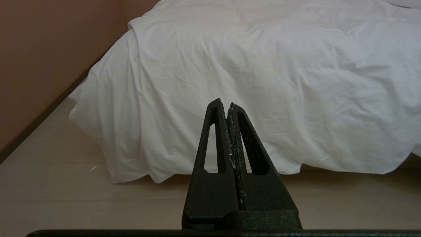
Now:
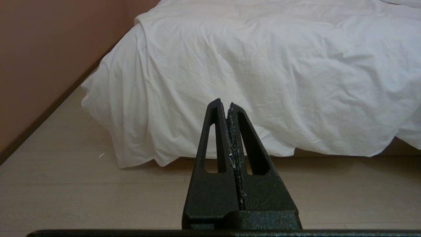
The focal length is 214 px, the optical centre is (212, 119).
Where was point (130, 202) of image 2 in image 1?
[123, 222]
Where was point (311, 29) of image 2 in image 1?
[320, 36]
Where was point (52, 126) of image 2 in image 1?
[43, 136]
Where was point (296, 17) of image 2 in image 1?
[302, 23]
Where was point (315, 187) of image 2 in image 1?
[322, 204]
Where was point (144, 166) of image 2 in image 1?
[139, 182]
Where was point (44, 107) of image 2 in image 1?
[35, 115]
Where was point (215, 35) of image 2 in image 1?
[215, 43]
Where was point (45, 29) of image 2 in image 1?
[36, 33]
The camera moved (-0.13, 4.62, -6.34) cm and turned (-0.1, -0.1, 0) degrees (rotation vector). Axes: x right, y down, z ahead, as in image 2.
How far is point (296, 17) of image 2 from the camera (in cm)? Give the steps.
Same point in image 1: (302, 23)
Lens distortion: small
Corrected for the turn = (302, 23) rotated by (0.1, 0.1, 0) degrees = (303, 22)
Parallax in x = 303 - 296 = 7 px, too small to triangulate
Depth by eye ≈ 76.2 cm
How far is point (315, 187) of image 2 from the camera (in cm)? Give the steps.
Same point in image 1: (322, 204)
Lens distortion: small
Corrected for the turn = (322, 204) rotated by (0.1, 0.1, 0) degrees = (322, 204)
Parallax in y = 204 - 187 = 17 px
Pixels from centre = 204 - 119 = 85 px
Depth = (focal length · move down - pixels from centre · move ahead) / parallax = (214 · 4.62 - 85 · (-6.34)) / 17 = (988.68 - (-538.9)) / 17 = 1527.58 / 17 = 89.9 cm
